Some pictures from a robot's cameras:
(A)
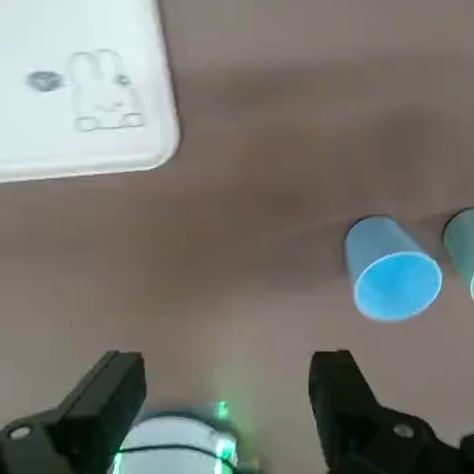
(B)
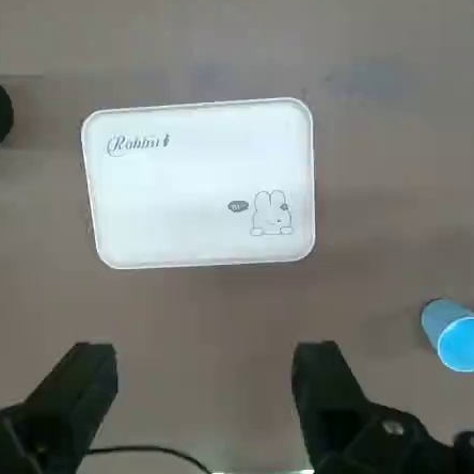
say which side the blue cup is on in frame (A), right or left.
right

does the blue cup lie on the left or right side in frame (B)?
right

